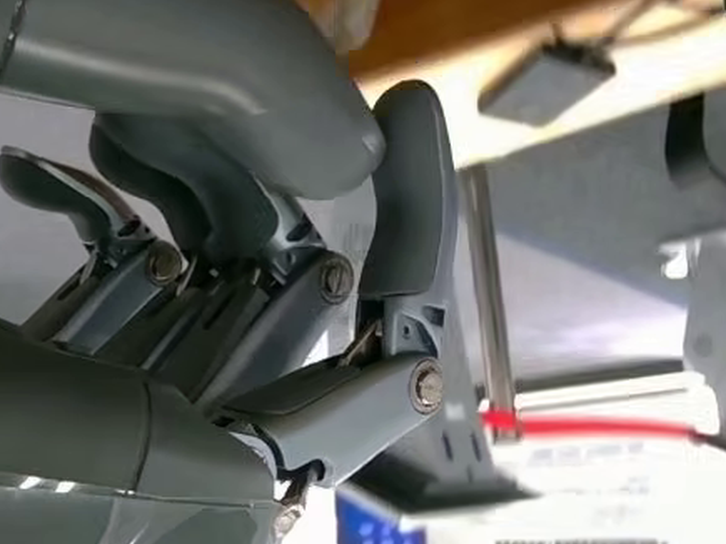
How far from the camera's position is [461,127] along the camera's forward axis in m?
0.49

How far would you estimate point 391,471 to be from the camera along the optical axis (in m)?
1.34

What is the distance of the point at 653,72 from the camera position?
44.3 cm

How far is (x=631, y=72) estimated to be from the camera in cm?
43.8

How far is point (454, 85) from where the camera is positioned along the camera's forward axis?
443mm
